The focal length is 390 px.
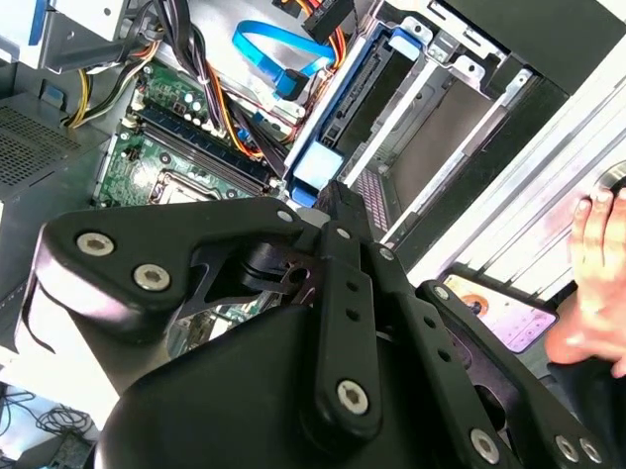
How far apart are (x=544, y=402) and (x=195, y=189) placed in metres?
0.371

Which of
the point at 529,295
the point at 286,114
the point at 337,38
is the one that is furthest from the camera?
the point at 529,295

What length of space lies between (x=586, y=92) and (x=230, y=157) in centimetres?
33.4

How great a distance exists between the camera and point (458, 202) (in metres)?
0.229

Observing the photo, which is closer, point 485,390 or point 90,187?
point 485,390

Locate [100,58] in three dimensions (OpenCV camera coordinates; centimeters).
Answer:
(-14.7, -12.2, 26.8)

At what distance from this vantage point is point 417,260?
0.824ft

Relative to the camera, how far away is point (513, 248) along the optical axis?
0.444 meters

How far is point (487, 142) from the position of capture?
0.210m

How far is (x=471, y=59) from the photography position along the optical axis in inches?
7.99

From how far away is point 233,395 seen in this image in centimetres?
6.5

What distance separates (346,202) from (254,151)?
219 millimetres

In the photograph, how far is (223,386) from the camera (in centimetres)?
6.5

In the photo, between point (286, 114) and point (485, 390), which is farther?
point (286, 114)

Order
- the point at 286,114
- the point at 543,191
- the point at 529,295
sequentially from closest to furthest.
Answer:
the point at 286,114 → the point at 543,191 → the point at 529,295

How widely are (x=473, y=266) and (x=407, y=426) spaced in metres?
0.420

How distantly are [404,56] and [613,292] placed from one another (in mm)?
358

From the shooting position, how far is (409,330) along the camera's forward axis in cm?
9.4

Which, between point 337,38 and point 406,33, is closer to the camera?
point 406,33

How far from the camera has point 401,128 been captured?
1.231 ft

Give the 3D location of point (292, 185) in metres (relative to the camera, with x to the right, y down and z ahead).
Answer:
(-0.013, -0.032, 0.252)

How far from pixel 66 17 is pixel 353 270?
231 millimetres

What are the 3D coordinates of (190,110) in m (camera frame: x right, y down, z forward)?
(-0.115, -0.116, 0.365)
